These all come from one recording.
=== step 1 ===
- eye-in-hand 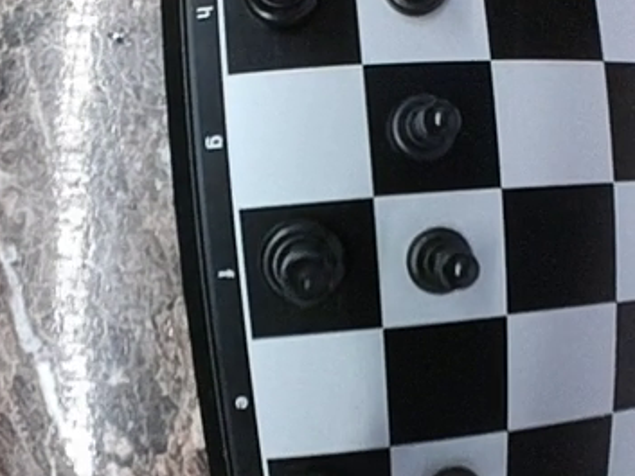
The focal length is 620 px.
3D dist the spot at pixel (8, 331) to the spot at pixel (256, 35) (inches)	4
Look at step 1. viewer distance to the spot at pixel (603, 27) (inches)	6
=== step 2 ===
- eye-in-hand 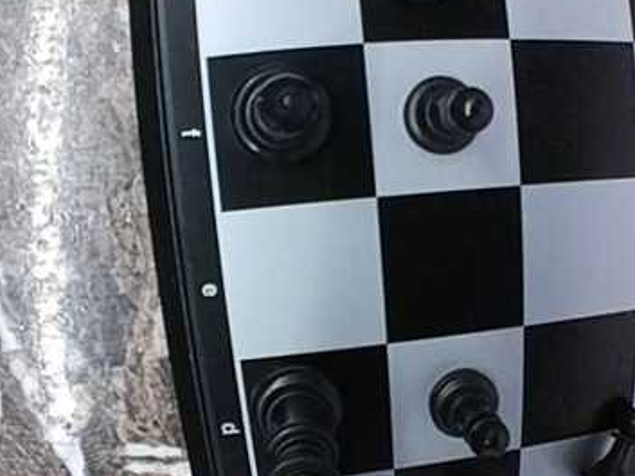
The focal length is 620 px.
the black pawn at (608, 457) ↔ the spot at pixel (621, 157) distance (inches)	3
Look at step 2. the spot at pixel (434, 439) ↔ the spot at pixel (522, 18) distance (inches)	4
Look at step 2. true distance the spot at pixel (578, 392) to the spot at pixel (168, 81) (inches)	5
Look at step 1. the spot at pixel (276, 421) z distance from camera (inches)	6
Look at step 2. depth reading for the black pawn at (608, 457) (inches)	5
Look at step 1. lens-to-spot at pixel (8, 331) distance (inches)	6
